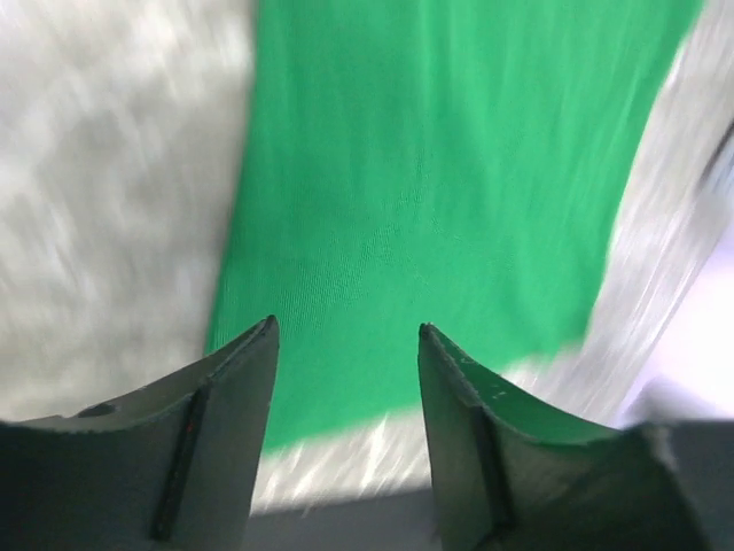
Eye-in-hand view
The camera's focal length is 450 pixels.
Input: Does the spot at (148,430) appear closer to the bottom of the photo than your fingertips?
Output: yep
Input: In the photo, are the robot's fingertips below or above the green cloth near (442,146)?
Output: below
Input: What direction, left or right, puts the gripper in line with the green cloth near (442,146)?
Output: right
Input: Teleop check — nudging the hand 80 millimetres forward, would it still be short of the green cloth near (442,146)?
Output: yep
